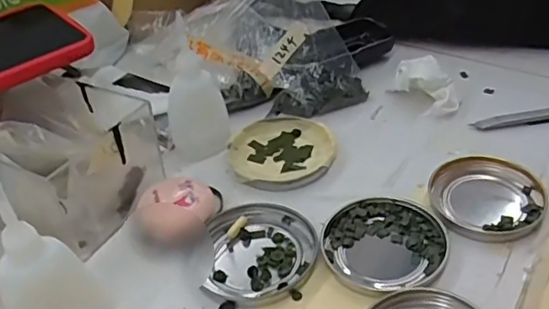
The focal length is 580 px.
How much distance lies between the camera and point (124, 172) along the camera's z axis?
15.80 inches

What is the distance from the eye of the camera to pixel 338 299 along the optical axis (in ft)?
1.12

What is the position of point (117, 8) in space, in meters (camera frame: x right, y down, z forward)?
(-0.152, -0.143, 0.592)

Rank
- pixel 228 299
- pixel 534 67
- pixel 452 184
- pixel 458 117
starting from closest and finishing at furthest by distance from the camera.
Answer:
pixel 228 299 < pixel 452 184 < pixel 458 117 < pixel 534 67

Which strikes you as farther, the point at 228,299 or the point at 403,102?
the point at 403,102

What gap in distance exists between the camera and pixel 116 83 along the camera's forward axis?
545 millimetres

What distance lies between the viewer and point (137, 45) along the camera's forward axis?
607mm

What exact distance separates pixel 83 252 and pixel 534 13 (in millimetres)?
511

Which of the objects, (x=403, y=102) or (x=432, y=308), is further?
(x=403, y=102)

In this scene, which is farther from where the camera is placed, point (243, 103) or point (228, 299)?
point (243, 103)

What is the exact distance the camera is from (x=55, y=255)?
311mm

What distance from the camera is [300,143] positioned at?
0.46m

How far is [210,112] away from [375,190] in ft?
0.45

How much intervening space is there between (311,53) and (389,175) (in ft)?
0.42

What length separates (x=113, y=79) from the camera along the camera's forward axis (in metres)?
0.55

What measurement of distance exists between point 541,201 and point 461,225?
7.1 centimetres

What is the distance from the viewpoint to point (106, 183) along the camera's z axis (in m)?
0.40

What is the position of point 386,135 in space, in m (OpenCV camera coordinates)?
(0.091, -0.015, 0.462)

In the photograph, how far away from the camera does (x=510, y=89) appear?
1.660ft

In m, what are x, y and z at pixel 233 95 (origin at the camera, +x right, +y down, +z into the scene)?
(-0.034, -0.050, 0.500)

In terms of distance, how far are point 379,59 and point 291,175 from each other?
0.19 m

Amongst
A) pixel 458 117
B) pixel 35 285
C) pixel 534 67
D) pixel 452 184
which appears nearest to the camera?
pixel 35 285

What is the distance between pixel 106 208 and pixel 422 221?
0.688 feet
